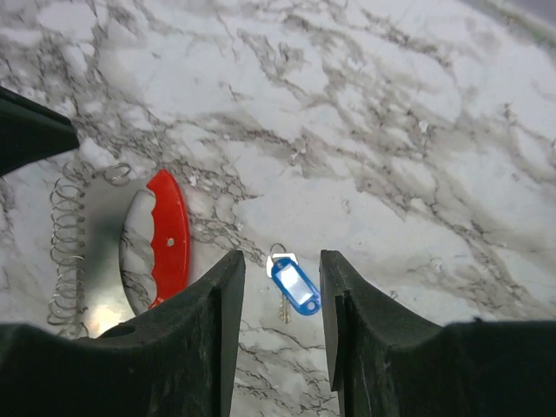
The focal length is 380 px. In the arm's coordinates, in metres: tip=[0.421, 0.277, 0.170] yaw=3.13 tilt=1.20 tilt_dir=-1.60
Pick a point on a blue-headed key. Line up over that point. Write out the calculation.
Blue-headed key: pixel (294, 286)
Going straight down, the gripper lands at: (281, 296)
Error right in the image ≈ 0.009 m
Error up in the image ≈ 0.008 m
Image right, in the arm's axes = (cos(yaw), sin(yaw)) = (cos(3.13), sin(3.13)) = (-1.000, 0.012)
Image up, in the arm's axes = (-sin(yaw), cos(yaw)) = (-0.012, -1.000)
Move = error right * image right + error up * image up = 0.009 * (-1.000, 0.012) + 0.008 * (-0.012, -1.000) = (-0.009, -0.008) m
Target = tip + move = (0.421, 0.277) + (-0.009, -0.008) = (0.412, 0.269) m
Distance to move = sqrt((-0.009)^2 + (-0.008)^2) = 0.012 m
Lined up already (within 0.02 m)? 0.012 < 0.02, so yes
